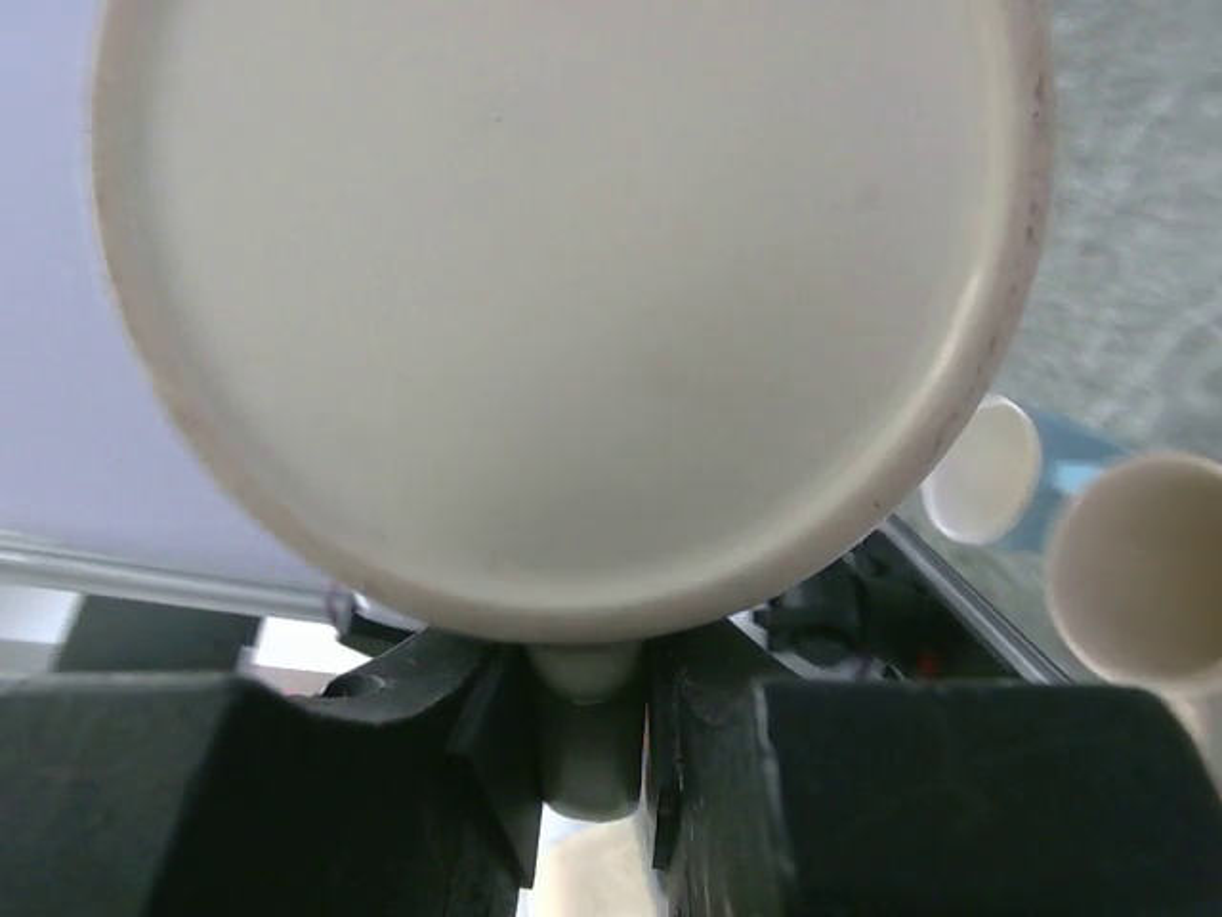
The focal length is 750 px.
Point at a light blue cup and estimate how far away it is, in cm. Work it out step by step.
Location: (1020, 459)
Edge pixels: (970, 544), (1062, 417)
Size in pixels = sqrt((1062 - 970)**2 + (544 - 417)**2) = 157 px
Real size ~ 8.3 cm
Depth = focal length * real size / size in pixels = 750 * 8.3 / 157 = 39.6 cm
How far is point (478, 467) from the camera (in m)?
0.084
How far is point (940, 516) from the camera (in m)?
0.437
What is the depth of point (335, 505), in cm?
8.6
